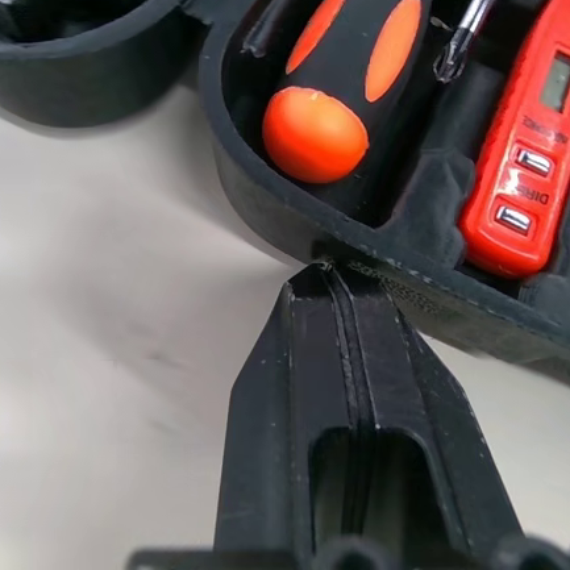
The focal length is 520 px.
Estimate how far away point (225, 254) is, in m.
0.109
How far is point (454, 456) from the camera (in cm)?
5.7
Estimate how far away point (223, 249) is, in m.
0.109
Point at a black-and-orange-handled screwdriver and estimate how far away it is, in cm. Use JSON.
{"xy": [357, 50], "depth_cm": 10.1}
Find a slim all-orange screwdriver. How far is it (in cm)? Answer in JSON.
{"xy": [512, 213], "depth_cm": 9.8}
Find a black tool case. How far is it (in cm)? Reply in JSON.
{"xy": [115, 42], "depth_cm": 9.6}
